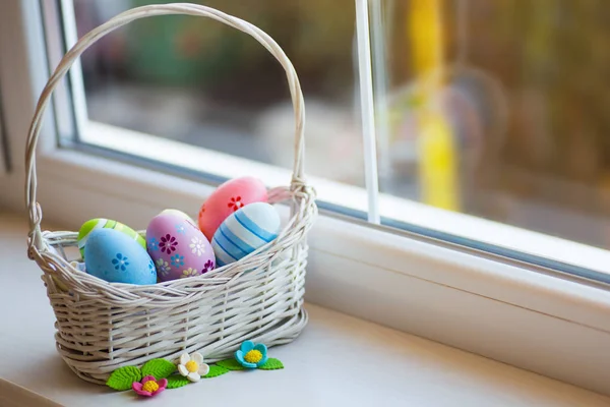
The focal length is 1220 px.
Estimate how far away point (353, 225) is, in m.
0.953
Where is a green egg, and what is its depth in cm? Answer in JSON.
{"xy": [106, 225], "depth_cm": 87.5}
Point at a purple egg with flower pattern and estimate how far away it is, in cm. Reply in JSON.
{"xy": [178, 247], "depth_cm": 85.4}
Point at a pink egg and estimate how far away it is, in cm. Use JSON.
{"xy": [230, 201], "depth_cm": 90.3}
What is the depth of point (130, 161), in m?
1.073
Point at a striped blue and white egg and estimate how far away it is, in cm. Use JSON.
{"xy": [245, 232], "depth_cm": 86.3}
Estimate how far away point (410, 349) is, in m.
0.906
